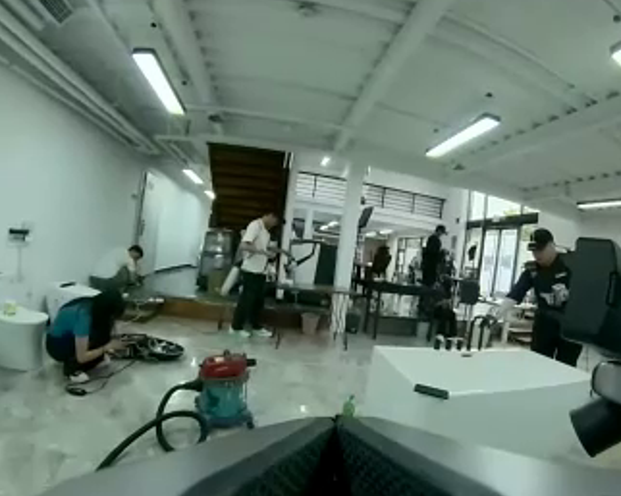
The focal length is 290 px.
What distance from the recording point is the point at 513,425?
4.040 ft

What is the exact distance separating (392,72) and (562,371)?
264.0cm

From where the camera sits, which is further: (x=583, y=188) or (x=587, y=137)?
(x=583, y=188)

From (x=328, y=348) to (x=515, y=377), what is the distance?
7.705 feet

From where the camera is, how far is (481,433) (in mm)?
1205

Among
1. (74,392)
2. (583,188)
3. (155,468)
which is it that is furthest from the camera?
(583,188)

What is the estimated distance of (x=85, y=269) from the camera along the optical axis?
3439 mm

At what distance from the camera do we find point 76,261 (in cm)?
320.8

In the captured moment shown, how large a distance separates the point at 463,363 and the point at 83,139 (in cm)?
450.2

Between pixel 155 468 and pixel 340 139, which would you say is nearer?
pixel 155 468

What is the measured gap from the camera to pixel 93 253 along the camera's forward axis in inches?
142.08

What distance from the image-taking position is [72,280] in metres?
3.124

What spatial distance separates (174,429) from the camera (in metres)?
1.502

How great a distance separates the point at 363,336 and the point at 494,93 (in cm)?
351.2

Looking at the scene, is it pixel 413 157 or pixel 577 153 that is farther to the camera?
pixel 413 157

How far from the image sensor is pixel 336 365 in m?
2.912

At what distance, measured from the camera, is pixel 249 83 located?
295.9 centimetres

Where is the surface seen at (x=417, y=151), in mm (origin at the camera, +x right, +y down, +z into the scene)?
(1602, -1487, 4179)

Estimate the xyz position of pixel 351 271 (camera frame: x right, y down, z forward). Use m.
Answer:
(0.624, 0.347, 4.354)

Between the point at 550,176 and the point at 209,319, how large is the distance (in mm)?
5675

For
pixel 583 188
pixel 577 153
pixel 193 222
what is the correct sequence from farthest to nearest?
pixel 193 222, pixel 583 188, pixel 577 153

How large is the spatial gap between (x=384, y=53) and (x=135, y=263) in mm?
4382

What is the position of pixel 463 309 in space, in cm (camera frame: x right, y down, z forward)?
(259.8, 102.7, 448.4)
